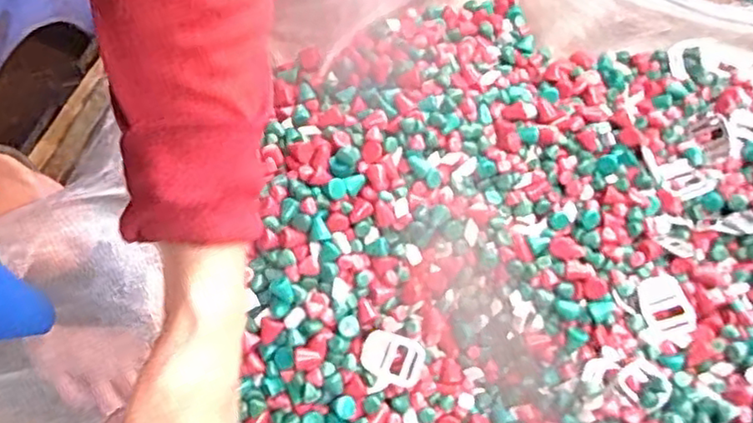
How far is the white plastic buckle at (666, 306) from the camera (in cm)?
42.1
